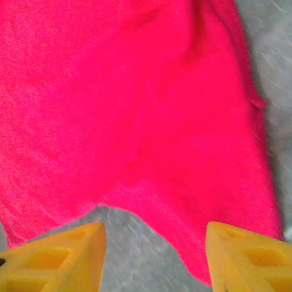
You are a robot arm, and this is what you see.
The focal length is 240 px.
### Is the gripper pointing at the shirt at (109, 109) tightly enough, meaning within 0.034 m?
no

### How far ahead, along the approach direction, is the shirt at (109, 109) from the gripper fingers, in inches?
7.0 in forward.

